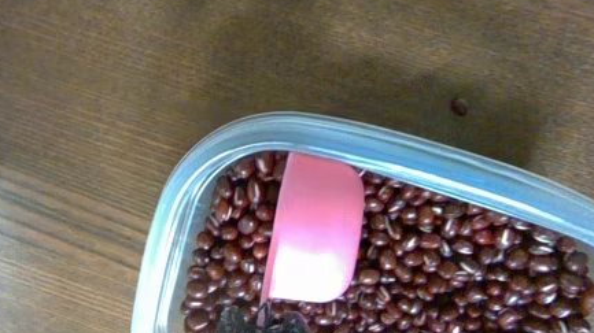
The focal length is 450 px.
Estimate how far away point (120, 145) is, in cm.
21.1
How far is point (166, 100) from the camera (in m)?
0.203
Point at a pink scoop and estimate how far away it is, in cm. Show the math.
Pixel: (320, 207)
Edges: (273, 225), (358, 241)
Size in pixels = √((358 − 273)² + (241 − 225)²) = 86 px
Real size ≈ 2.9 cm
Distance = focal length × real size ÷ size in pixels = 450 × 2.9 ÷ 86 = 15.2 cm
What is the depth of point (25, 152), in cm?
21.8
